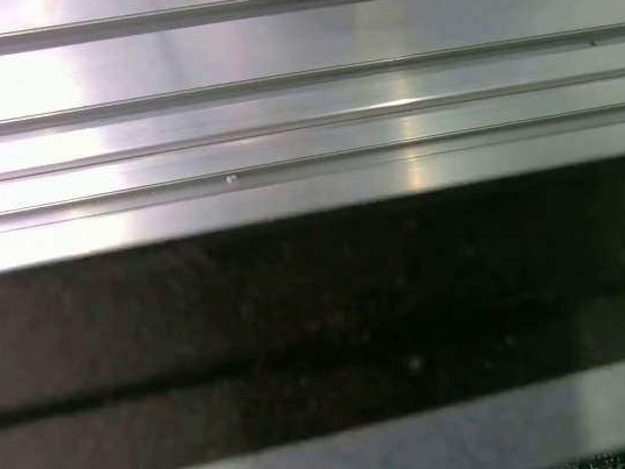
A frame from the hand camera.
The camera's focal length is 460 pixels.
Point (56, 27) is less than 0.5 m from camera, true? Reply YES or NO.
YES.
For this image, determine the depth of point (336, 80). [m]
0.213 m.
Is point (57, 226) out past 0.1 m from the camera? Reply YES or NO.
YES.
